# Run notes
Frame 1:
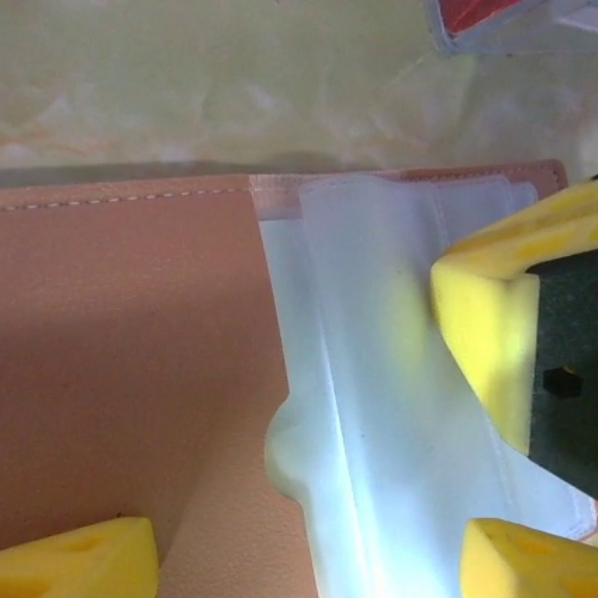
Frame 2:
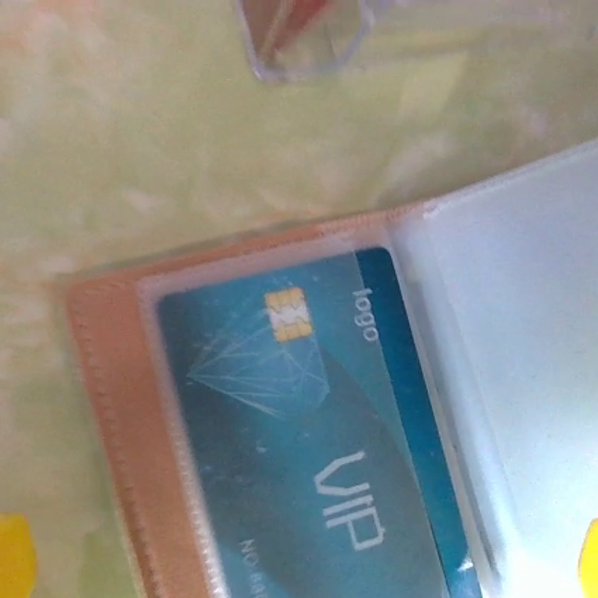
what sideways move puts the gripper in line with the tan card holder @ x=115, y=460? Left 41 mm.
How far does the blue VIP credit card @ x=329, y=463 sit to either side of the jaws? Right 5 mm.
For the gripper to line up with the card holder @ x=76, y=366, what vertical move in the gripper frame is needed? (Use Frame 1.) Up 25 mm.
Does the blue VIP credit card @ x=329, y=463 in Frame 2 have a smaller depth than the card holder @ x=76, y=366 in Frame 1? Nope.
